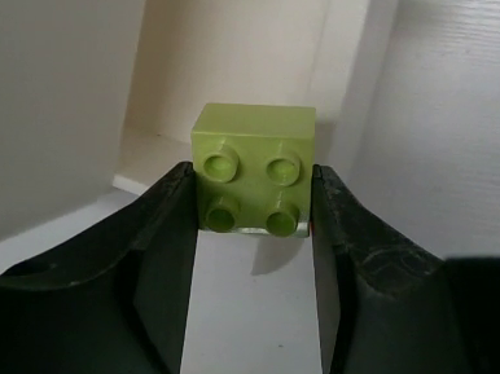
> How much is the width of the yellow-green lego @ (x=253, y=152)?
32 mm
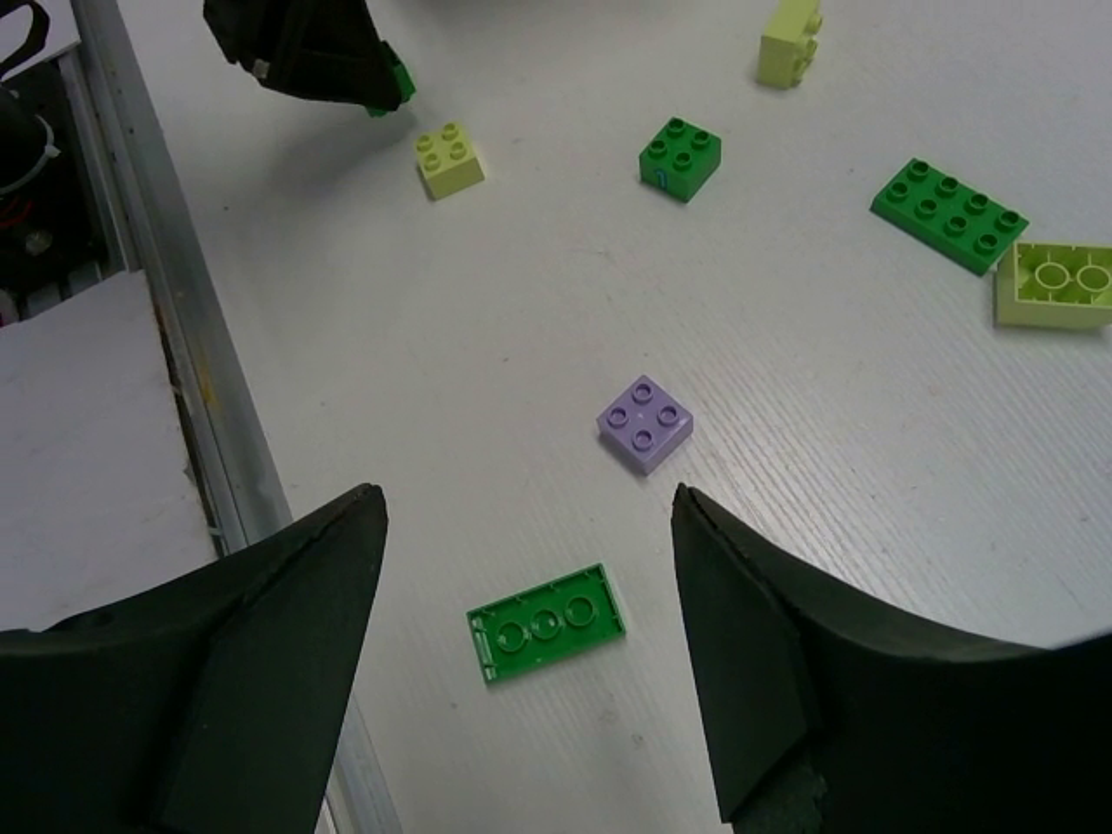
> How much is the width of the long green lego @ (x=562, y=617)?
31 mm
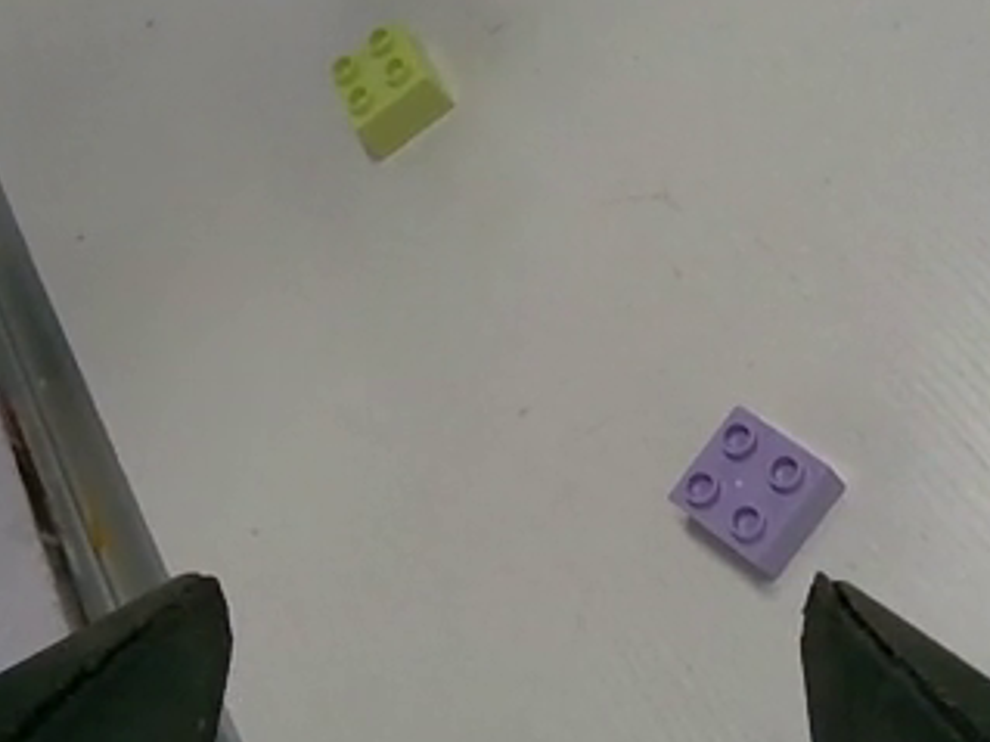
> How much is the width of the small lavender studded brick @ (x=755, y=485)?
35 mm
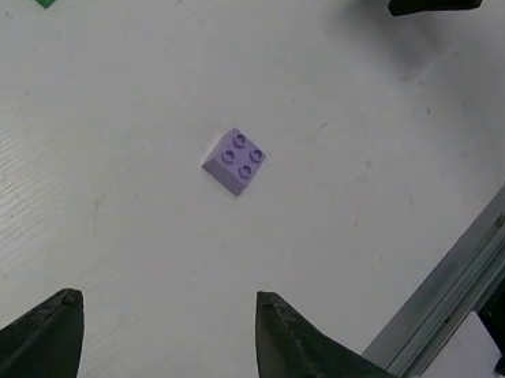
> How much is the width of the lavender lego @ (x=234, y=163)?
34 mm
